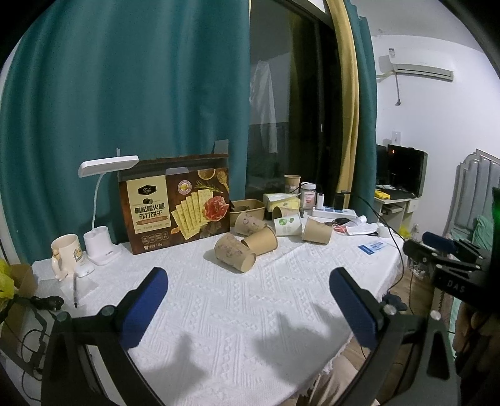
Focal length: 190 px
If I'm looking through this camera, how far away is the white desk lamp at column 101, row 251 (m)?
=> ~0.429 m
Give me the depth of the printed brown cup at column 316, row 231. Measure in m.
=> ~0.535 m
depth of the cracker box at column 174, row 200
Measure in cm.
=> ~50.8 cm
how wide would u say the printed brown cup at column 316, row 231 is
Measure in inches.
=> ~2.4 in
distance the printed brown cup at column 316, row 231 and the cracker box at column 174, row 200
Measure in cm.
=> ~41.6 cm
